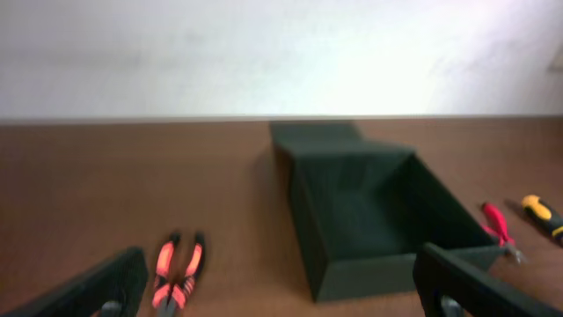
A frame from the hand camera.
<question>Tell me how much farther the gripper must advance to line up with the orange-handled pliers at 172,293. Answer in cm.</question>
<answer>13.6</answer>
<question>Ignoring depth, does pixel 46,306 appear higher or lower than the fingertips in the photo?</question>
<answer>lower</answer>
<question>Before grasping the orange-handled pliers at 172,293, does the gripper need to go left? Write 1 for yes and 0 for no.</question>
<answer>1</answer>
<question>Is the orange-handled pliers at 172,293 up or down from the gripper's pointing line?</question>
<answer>down</answer>
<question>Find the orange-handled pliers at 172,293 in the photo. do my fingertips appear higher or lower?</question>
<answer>higher</answer>
